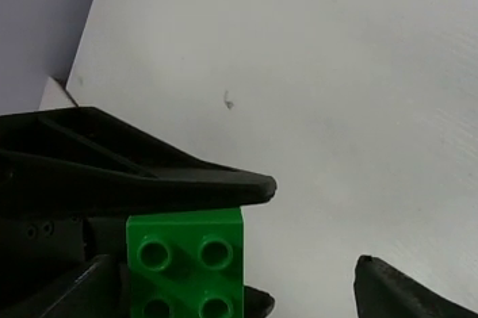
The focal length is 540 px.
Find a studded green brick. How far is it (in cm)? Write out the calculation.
Location: (186, 271)
Edge pixels: (128, 271), (242, 269)
Apparent span = sqrt((242 - 128)^2 + (271 - 269)^2) = 114 px
Actual span: about 3.1 cm
Distance = focal length * actual span / apparent span = 540 * 3.1 / 114 = 14.7 cm
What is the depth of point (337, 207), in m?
0.382
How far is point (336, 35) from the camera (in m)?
0.383
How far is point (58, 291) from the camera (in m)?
0.114
